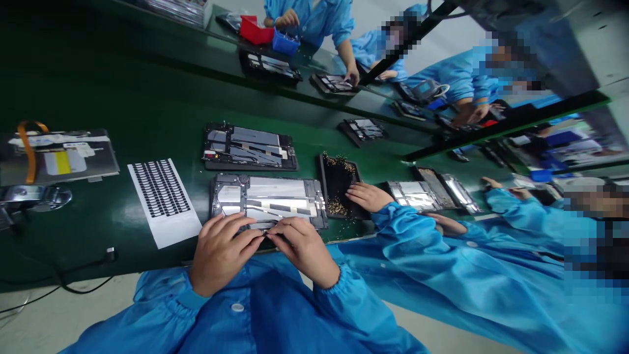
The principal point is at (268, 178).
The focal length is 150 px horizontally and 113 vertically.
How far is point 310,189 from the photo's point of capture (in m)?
0.36

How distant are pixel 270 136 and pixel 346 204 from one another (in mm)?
336

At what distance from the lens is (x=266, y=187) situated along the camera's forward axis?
0.33 meters

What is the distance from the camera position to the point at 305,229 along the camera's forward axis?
25.5 centimetres

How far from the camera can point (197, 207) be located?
0.31m

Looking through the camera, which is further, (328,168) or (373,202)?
(328,168)

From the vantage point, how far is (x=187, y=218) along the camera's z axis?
0.29 metres

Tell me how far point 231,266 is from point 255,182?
0.618 feet

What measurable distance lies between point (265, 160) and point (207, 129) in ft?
0.58

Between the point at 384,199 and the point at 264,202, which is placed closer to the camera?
the point at 264,202

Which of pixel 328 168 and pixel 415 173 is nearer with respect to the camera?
pixel 328 168

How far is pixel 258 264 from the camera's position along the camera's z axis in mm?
395

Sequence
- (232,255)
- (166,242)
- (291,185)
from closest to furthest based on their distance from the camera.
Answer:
(232,255) < (166,242) < (291,185)

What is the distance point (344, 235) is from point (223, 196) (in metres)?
0.33

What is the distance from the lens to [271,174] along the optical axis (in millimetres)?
398

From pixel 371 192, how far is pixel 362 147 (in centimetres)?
33.5

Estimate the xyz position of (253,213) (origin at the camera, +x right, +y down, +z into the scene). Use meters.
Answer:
(-0.028, 0.088, 0.294)

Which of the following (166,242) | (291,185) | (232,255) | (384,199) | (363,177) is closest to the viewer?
(232,255)

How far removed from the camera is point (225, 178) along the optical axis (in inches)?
11.95

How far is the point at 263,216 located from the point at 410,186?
2.028 ft

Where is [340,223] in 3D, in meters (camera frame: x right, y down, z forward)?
(0.185, 0.153, 0.396)

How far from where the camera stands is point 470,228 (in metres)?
0.51

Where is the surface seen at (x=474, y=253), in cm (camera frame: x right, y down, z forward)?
(40.3, 19.4, 29.9)
